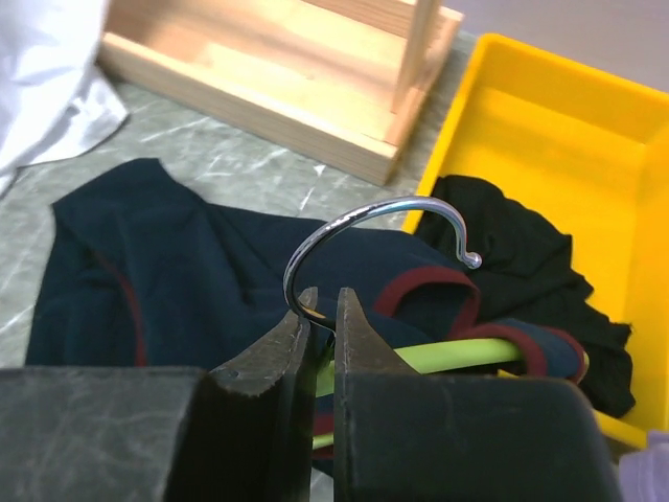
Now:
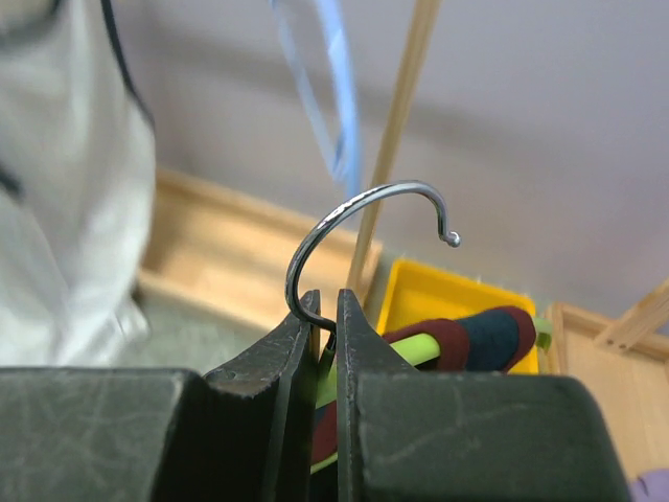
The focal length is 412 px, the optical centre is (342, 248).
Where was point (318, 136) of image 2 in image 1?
out of view
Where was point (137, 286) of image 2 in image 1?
[104, 51]
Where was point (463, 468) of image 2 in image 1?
on the gripper
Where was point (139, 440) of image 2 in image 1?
on the gripper
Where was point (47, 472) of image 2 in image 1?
on the gripper
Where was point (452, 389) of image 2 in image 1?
on the gripper
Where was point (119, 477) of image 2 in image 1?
on the gripper
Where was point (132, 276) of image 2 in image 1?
[97, 34]
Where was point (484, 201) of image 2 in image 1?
out of view
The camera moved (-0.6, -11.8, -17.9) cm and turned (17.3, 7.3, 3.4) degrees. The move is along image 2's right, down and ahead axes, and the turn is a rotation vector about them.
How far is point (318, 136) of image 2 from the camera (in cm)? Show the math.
Match in image 1: out of view, so can't triangulate
Depth by eye ~ 68.6 cm
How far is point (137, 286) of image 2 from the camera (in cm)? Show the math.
Match in image 1: (104, 51)
Lens distortion: small
With the camera's turn undone = (104, 51) rotated by (-17.3, -7.3, -3.4) degrees = (46, 194)
Parallax in y = 194 - 286 = -92 px
Pixels from centre = 194 - 248 = -54 px
Depth = (focal length * move down - pixels from centre * move ahead) / parallax = (412 * (-11.8) - (-54) * (-17.9)) / (-92) = (-4861.6 - 966.6) / (-92) = -5828.2 / (-92) = 63.4 cm
